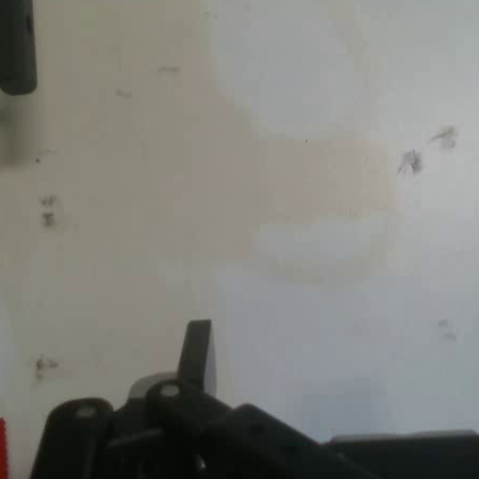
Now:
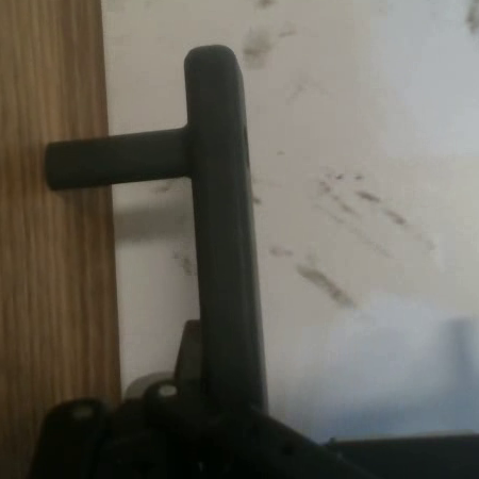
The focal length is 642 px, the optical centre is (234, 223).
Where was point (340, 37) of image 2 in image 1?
out of view
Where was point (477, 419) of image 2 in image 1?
out of view
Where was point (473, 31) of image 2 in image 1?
out of view
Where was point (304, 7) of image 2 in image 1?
out of view
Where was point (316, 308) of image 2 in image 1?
out of view
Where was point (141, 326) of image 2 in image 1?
out of view
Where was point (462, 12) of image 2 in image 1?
out of view
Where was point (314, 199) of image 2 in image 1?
out of view
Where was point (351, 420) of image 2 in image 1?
out of view
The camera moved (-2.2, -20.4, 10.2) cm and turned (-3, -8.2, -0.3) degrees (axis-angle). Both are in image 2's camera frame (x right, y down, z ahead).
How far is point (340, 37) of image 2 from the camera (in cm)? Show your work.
Same point in image 1: out of view, so can't triangulate
Estimated depth ~ 23.7 cm
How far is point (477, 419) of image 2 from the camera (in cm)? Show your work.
Same point in image 1: out of view, so can't triangulate
Estimated depth ~ 21.5 cm
